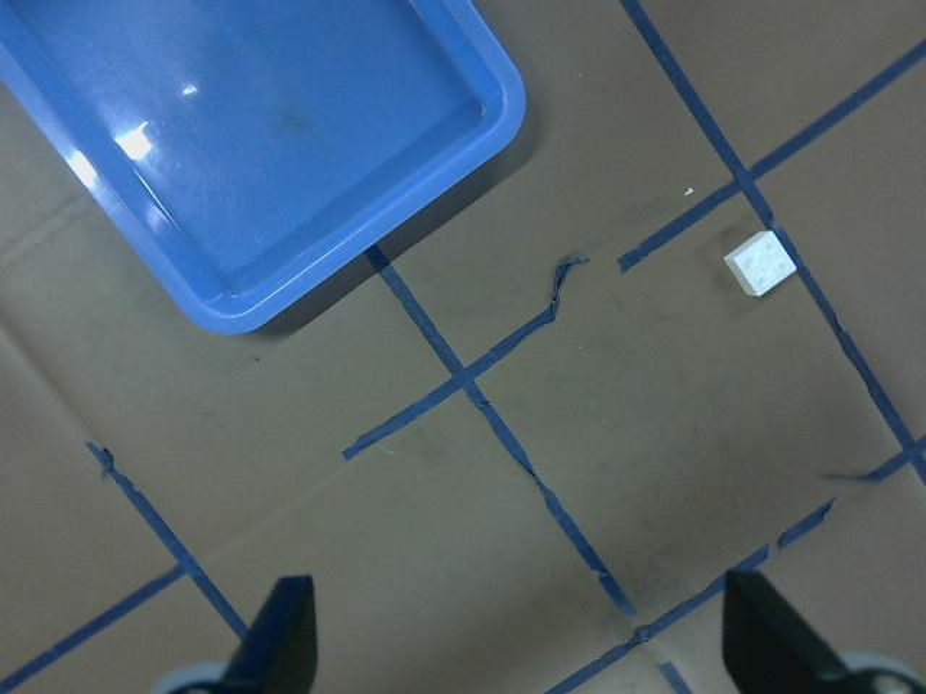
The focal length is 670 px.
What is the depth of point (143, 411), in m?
0.472
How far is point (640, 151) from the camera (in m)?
0.460
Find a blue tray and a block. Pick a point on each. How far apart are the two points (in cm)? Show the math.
Blue tray: at (255, 140), depth ≈ 45.2 cm
Block: at (760, 263), depth ≈ 45.0 cm
Difference in the image plane ≈ 34.8 cm
Depth difference = 45.2 - 45.0 = 0.2 cm
Straight-line distance = √(difference in the image plane² + depth difference²) = √(34.8² + 0.2²) = 34.8 cm
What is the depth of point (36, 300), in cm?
46.1
